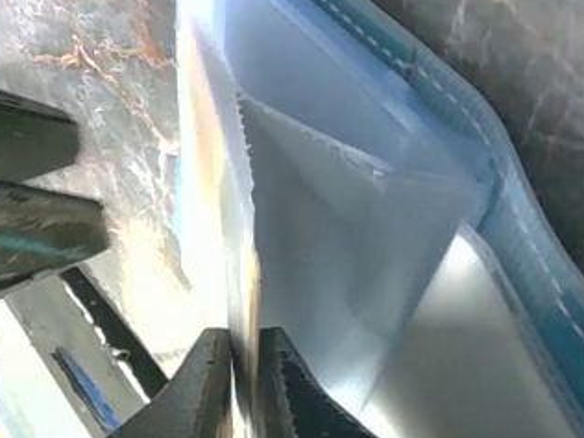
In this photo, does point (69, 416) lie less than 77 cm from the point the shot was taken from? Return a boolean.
True
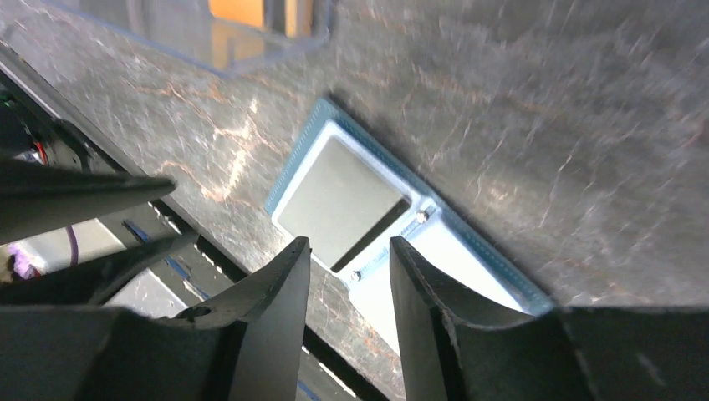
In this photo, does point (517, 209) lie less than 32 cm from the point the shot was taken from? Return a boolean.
True
